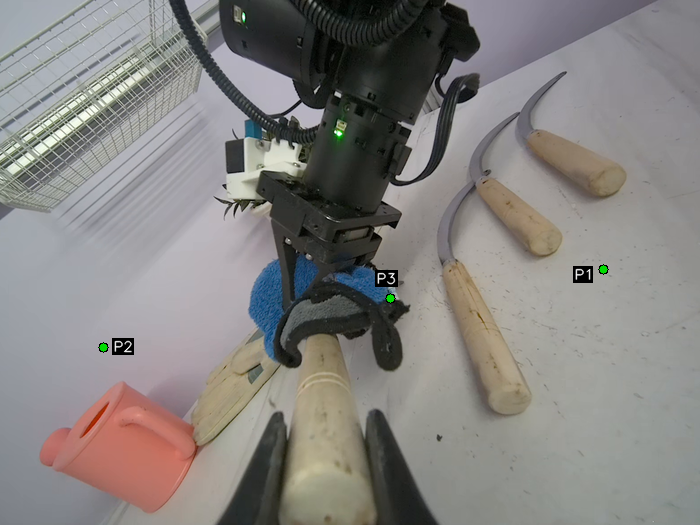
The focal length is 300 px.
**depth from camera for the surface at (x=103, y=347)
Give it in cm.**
about 43.0 cm

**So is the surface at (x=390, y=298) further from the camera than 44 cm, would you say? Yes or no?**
no

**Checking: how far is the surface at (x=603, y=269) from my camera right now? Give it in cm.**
about 21.2 cm

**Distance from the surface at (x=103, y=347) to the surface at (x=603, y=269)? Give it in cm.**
about 59.3 cm

